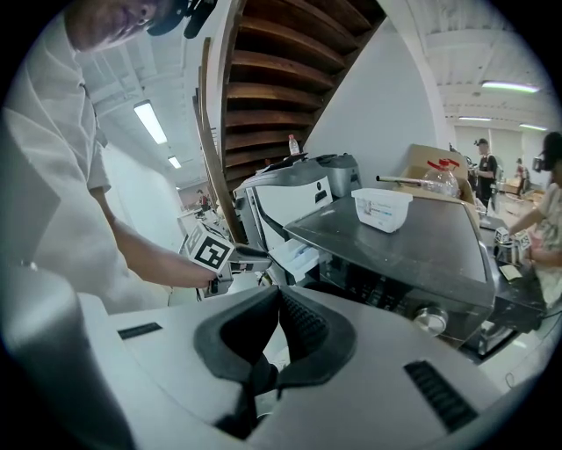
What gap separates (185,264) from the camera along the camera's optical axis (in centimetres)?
22.9

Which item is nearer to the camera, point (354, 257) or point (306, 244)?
point (354, 257)

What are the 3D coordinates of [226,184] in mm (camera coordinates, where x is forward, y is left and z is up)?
(1549, 694, 495)

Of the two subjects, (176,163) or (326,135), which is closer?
(326,135)

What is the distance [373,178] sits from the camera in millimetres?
1303

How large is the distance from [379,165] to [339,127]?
660mm

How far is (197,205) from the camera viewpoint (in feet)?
13.888

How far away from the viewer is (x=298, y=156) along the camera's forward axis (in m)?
0.769

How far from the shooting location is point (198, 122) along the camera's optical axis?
118.5 centimetres

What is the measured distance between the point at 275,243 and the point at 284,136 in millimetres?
1484

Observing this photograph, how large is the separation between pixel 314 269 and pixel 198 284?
0.315m

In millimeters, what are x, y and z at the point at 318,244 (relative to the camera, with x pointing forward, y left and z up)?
(346, -97, -56)

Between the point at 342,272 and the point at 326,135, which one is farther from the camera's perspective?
the point at 326,135

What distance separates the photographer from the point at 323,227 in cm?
42.9

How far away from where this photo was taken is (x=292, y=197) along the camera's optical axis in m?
0.708

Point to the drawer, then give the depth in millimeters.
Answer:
(294, 250), 449 millimeters

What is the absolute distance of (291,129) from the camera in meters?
1.619

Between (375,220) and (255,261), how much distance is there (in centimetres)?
33.8
